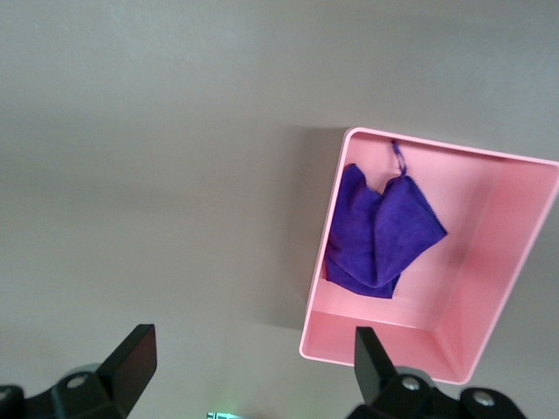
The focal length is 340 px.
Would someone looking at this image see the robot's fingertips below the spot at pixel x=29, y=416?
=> No.
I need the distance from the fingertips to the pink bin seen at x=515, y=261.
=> Around 394 mm, I'd say.
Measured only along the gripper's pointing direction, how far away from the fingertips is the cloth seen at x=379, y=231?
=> 314 mm in the pointing direction.
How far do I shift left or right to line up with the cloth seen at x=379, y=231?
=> About 152 mm right, I think.
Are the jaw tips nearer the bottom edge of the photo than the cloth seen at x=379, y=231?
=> Yes.
